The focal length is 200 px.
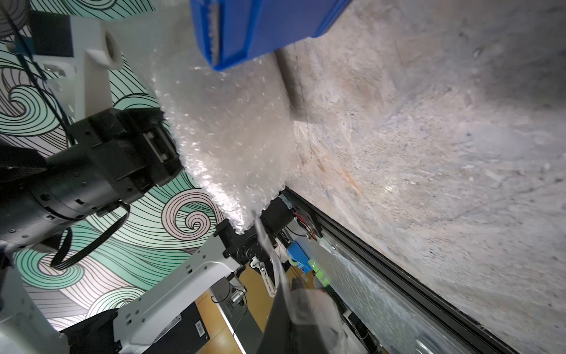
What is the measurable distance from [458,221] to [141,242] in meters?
0.746

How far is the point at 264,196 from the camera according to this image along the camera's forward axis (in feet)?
0.520

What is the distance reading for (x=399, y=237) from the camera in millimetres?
167

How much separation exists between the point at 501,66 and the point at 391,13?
0.140ft

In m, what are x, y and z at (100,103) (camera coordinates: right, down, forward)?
(-0.157, -0.056, 0.166)

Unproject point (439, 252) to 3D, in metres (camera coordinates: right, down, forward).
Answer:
(0.106, 0.050, 0.138)

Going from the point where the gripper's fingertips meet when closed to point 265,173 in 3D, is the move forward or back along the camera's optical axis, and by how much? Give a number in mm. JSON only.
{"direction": "forward", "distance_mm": 60}

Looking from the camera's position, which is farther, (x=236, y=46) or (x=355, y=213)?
(x=355, y=213)

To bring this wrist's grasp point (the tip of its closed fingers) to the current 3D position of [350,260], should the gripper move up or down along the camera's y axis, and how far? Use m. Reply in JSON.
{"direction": "down", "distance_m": 0.073}

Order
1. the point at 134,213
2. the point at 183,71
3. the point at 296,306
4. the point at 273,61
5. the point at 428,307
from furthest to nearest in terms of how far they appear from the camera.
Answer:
the point at 134,213
the point at 428,307
the point at 273,61
the point at 183,71
the point at 296,306

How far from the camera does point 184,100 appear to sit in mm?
117

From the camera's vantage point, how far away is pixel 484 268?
11.4 cm

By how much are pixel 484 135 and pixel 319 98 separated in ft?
0.312

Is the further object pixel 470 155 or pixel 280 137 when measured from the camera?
pixel 280 137

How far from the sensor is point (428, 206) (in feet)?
0.398

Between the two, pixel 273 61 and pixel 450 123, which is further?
pixel 273 61

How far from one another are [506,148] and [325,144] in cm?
11.5

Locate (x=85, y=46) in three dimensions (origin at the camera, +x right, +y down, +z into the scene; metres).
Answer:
(-0.158, -0.094, 0.154)

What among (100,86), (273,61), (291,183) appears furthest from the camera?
(291,183)

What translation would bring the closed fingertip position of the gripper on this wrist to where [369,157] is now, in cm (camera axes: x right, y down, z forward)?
(5.8, -6.2, 4.4)

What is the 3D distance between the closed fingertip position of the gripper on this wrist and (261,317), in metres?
1.037

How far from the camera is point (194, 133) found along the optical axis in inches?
4.82

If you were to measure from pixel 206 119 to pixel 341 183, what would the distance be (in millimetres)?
131

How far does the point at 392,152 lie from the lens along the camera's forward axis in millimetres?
120

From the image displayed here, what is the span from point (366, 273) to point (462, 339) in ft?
0.365

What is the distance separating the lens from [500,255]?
0.332ft

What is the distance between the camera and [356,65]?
107 millimetres
